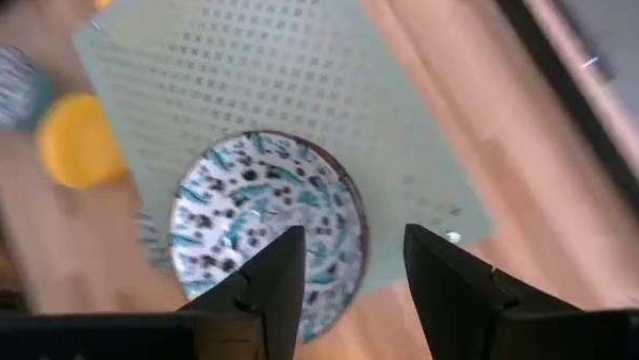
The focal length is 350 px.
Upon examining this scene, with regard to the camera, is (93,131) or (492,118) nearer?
(492,118)

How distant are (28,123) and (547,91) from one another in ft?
2.125

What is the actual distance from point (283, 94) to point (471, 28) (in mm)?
250

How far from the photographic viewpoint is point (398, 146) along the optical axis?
0.785ft

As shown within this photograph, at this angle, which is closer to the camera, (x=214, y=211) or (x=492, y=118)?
(x=214, y=211)

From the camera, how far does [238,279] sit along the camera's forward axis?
71mm

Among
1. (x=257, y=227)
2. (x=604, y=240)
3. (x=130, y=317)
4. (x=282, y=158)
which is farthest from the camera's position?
(x=604, y=240)

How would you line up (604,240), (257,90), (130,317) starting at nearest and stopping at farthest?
(130,317) < (257,90) < (604,240)

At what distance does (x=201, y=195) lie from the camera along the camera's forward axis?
8.38 inches

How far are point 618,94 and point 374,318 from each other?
0.342 metres

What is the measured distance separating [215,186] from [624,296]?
396 millimetres

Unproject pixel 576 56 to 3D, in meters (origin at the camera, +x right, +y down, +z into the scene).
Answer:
(0.264, -0.126, 0.347)

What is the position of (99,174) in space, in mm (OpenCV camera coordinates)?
(-275, -7, 433)

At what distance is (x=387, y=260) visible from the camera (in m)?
0.240

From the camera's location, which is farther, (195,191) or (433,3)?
(433,3)

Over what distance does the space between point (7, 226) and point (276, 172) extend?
1.763ft

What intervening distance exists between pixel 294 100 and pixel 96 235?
1.295ft

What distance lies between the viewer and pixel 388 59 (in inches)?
9.32

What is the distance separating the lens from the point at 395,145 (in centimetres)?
23.9

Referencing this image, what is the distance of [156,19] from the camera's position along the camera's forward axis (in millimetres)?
288

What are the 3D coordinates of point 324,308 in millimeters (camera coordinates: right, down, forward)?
(3, 71, 190)

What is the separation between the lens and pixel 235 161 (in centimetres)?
20.7

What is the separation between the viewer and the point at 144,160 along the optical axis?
0.944 feet
